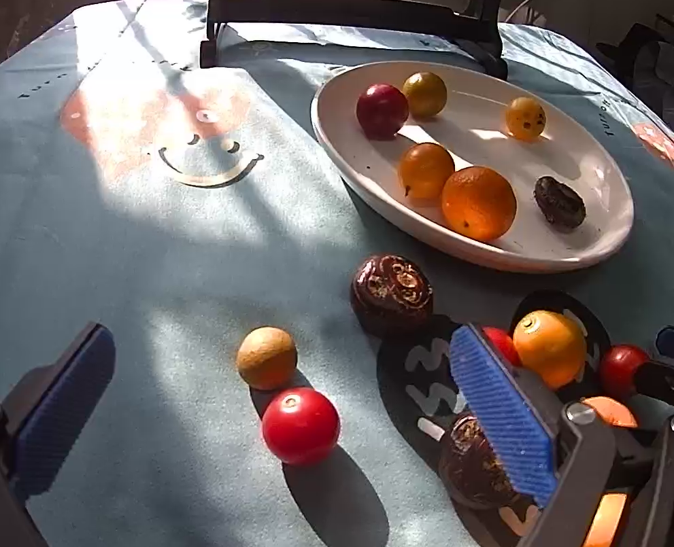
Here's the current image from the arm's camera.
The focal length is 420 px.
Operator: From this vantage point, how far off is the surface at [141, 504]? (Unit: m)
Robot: About 0.133 meters.
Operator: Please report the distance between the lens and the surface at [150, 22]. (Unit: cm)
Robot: About 43.3 centimeters.
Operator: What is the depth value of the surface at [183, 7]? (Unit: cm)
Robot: About 48.5 centimeters.
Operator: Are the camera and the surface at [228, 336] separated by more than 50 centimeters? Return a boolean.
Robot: False
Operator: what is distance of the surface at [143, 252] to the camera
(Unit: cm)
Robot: About 20.7 centimeters.
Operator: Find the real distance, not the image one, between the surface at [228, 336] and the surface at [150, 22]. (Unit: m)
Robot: About 0.470 meters.
